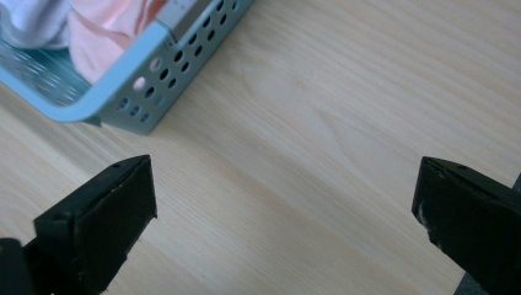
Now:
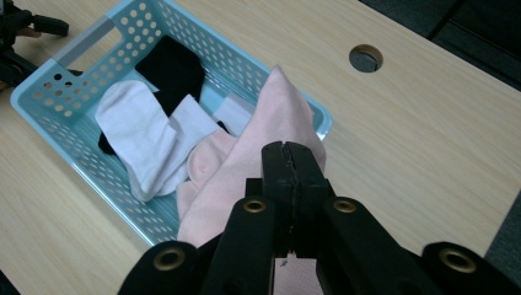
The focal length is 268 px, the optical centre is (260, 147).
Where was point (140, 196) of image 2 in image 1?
[13, 37]
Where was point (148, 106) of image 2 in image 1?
out of view
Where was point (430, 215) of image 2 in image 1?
[480, 45]
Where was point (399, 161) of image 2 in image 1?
out of view
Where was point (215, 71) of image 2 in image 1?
out of view
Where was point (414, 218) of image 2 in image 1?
[455, 50]
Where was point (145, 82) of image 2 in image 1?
out of view
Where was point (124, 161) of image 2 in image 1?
out of view
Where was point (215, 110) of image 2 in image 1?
out of view
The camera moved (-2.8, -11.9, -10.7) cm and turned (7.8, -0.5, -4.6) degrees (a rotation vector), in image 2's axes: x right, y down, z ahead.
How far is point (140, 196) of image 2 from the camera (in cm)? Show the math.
Match in image 1: (13, 37)
Lens distortion: small
Corrected for the turn = (13, 37) rotated by (-7.8, 0.5, 4.6) degrees = (37, 60)
Disparity in y = 60 − 196 = -136 px
Pixels from centre = 60 − 147 = -87 px
Depth = (focal length × move down − pixels from centre × move ahead) ÷ disparity = (268 × (-11.9) − (-87) × (-10.7)) ÷ (-136) = (-3189.2 − 930.9) ÷ (-136) = -4120.1 ÷ (-136) = 30.3 cm
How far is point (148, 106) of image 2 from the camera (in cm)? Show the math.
Match in image 1: out of view, so can't triangulate
Estimated depth ≈ 36.0 cm
